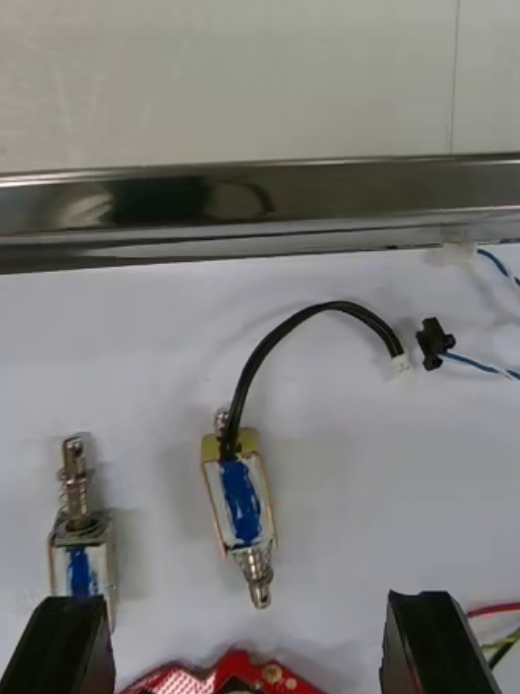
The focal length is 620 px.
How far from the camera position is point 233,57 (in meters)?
0.141

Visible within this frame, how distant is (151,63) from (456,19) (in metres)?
0.075

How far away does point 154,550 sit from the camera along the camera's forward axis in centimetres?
17.7

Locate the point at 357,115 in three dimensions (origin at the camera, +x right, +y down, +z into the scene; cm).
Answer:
(2.4, -5.7, 15.0)

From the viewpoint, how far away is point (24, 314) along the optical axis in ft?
0.488

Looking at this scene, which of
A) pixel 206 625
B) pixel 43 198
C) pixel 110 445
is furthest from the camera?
pixel 206 625

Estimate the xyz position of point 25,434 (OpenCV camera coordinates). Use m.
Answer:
(-0.060, 0.022, 0.158)

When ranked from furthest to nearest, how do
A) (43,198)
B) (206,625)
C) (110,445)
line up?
1. (206,625)
2. (110,445)
3. (43,198)

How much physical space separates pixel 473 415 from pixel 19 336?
0.127 meters

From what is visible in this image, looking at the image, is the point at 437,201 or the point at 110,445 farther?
the point at 110,445

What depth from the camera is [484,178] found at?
0.128 m

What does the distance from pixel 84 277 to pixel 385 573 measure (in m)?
0.128

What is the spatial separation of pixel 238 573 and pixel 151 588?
0.083ft

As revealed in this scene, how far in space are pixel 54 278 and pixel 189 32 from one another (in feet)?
0.215

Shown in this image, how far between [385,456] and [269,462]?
0.034 metres

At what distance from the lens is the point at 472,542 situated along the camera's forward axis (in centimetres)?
19.7

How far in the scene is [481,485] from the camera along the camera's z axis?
190mm

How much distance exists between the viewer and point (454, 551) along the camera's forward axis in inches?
7.74

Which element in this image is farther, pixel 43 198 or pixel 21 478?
pixel 21 478

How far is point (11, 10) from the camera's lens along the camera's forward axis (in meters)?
0.130

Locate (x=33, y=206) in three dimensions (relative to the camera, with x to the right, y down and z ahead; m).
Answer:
(-0.043, -0.027, 0.115)

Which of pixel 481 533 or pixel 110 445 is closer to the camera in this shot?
pixel 110 445

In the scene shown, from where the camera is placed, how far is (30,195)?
11.4cm
